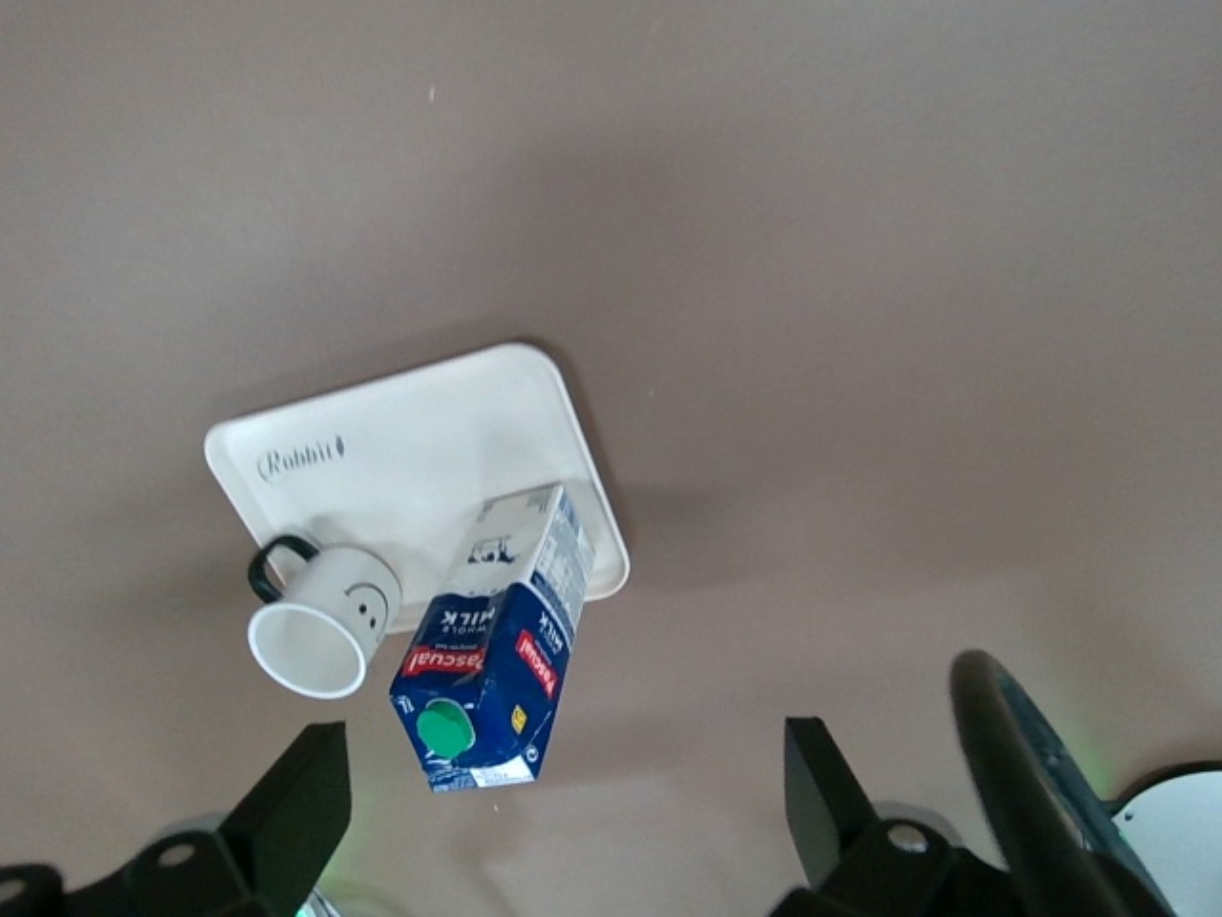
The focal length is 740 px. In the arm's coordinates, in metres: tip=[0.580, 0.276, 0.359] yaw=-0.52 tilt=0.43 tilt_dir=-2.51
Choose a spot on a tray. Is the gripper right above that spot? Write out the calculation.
Tray: at (440, 449)
Where the gripper would land: (695, 285)
Offset right in the picture ≈ -0.188 m
Offset up in the picture ≈ -0.133 m
Picture right, in the arm's axes = (cos(yaw), sin(yaw)) = (cos(-0.52), sin(-0.52)) = (0.868, -0.497)
Picture up, in the arm's axes = (-sin(yaw), cos(yaw)) = (0.497, 0.868)
Move = offset right × picture right + offset up × picture up = -0.188 × (0.868, -0.497) + (-0.133) × (0.497, 0.868) = (-0.229, -0.022) m
Goal = tip + move = (0.580, 0.276) + (-0.229, -0.022) = (0.351, 0.254) m
Distance to move = √((-0.229)² + (-0.022)²) = 0.230 m
Lined up (within 0.02 m)? 0.230 ≥ 0.02, so no
